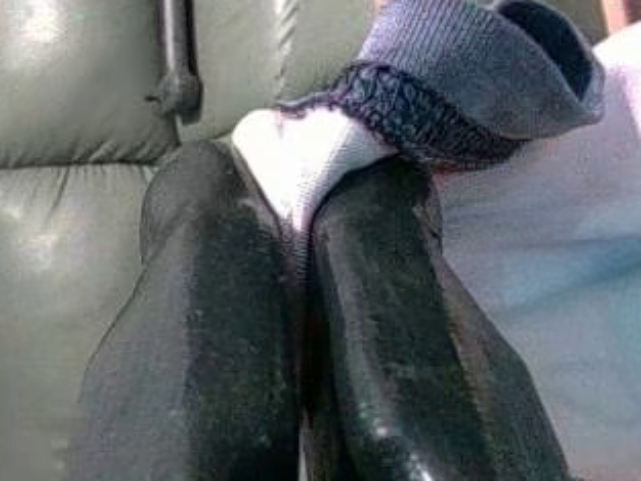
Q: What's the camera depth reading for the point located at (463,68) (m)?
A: ~0.083 m.
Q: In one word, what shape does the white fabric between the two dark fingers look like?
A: Triangle
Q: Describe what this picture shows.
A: Two dark gripper fingers hold a piece of white fabric with a blue-grey ribbed band, in front of a greenish-grey padded leather-like surface with pale cloth to the right.
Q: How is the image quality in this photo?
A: Grainy and somewhat blurry
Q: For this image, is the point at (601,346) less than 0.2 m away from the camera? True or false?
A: True.
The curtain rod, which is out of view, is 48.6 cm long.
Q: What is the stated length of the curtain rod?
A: 48.6 cm
